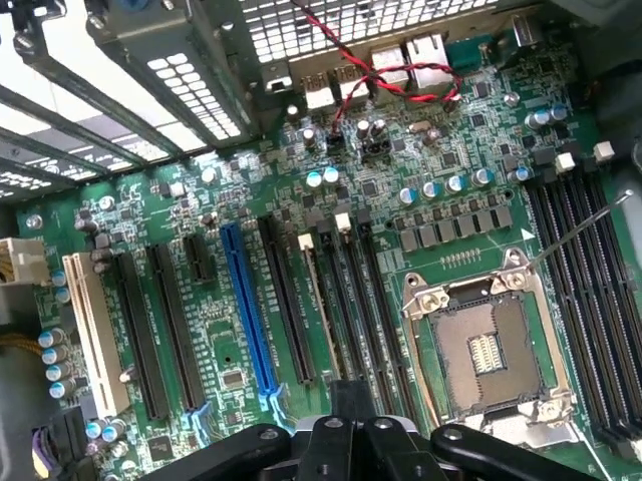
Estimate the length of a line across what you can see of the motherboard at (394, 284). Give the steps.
True size ≈ 31.6 cm
Opposite edges: (46, 343), (631, 245)
Size in pixels = sqrt((631 - 46)^2 + (343 - 245)^2) = 593 px
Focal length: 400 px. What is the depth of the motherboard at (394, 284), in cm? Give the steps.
Distance from the camera = focal length * true size / size in pixels = 400 * 31.6 / 593 = 21.3 cm
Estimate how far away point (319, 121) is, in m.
0.215
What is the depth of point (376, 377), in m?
0.207
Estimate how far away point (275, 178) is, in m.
0.216
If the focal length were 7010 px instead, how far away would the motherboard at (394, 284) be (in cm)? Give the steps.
Distance from the camera = focal length * true size / size in pixels = 7010 * 31.6 / 593 = 373.6 cm
